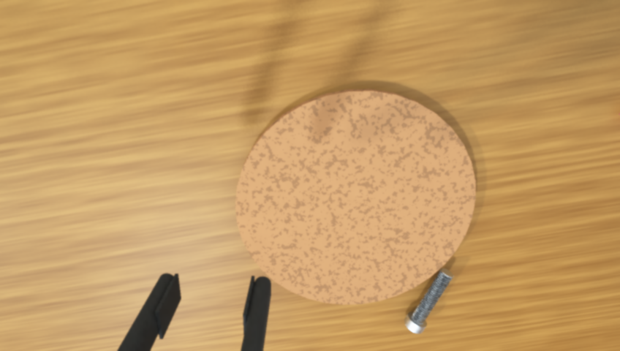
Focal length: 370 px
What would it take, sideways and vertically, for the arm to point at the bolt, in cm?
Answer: Go 7.9 centimeters to the right and 4.5 centimeters down.
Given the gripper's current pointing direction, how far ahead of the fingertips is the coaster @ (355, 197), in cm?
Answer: 4.5 centimeters along the approach axis.
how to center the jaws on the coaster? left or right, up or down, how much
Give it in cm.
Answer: Move 4.5 centimeters to the right and 0.6 centimeters up.
